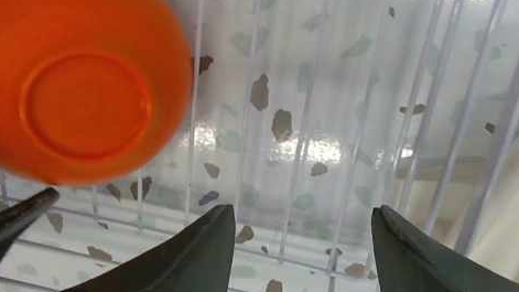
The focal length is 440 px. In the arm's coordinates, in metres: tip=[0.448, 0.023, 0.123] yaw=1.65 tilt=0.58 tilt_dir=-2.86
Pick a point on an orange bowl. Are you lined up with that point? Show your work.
Orange bowl: at (69, 75)
Spot straight below the gripper: (327, 135)
Offset right in the image ≈ -0.091 m
Offset up in the image ≈ 0.043 m
Image right, in the arm's axes = (cos(yaw), sin(yaw)) = (cos(1.65), sin(1.65)) = (-0.079, 0.997)
Image up, in the arm's axes = (-sin(yaw), cos(yaw)) = (-0.997, -0.079)
Move = offset right × image right + offset up × image up = -0.091 × (-0.079, 0.997) + 0.043 × (-0.997, -0.079) = (-0.036, -0.094) m
New position = tip + move = (0.448, 0.023) + (-0.036, -0.094) = (0.412, -0.071) m
Distance to move = √((-0.036)² + (-0.094)²) = 0.101 m
Lined up (within 0.02 m)? 0.101 ≥ 0.02, so no
